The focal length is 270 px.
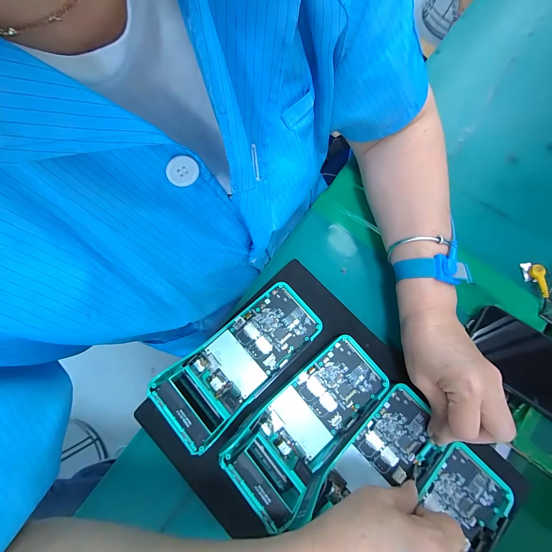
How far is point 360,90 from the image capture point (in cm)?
23.9

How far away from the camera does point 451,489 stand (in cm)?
27.5

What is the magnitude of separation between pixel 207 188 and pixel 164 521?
327mm

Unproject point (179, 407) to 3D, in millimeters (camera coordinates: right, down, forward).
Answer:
(-83, 113, 234)

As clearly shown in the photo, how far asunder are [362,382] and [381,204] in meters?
0.20

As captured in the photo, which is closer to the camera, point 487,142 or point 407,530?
point 407,530

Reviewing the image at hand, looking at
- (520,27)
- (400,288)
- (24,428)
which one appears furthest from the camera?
(520,27)

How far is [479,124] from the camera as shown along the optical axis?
415 millimetres

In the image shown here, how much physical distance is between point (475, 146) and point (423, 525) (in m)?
0.47

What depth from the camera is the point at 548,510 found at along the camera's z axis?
0.987 feet

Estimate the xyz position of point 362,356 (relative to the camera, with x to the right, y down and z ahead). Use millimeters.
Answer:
(94, 88, 299)

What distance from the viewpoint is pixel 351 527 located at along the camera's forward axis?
193 millimetres

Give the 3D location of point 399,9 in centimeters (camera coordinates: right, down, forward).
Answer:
(9.2, -19.8, 20.4)

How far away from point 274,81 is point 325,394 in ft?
0.92

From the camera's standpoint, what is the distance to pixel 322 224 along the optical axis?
1.192ft

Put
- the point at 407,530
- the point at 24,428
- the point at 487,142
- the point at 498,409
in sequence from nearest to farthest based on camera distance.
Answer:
the point at 24,428 < the point at 407,530 < the point at 498,409 < the point at 487,142

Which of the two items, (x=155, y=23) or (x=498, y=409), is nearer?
(x=155, y=23)

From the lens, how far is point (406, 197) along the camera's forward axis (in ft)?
0.94

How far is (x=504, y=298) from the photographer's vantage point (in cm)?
33.2

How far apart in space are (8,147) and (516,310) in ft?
1.50

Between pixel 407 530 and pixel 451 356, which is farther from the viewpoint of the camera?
pixel 451 356

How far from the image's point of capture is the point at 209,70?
5.37 inches

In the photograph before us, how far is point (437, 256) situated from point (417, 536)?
0.23m
